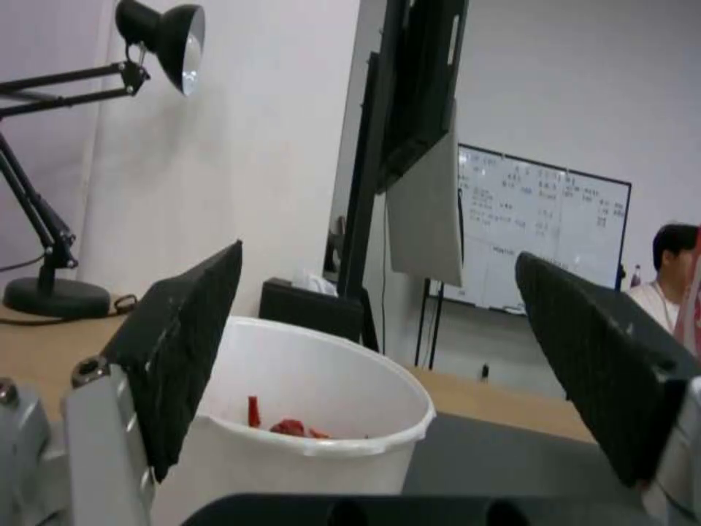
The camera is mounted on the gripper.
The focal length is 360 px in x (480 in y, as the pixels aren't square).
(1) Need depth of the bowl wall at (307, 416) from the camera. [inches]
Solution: 14.6 inches from the camera.
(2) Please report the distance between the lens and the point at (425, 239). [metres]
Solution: That's 1.930 metres.
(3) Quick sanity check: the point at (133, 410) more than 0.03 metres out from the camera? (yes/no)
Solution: yes
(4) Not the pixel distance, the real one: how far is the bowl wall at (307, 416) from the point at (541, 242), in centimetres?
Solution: About 298.6 centimetres, straight-line.
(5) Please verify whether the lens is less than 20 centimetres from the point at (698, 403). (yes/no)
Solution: yes
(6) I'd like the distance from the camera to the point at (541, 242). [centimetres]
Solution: That's 287.7 centimetres.
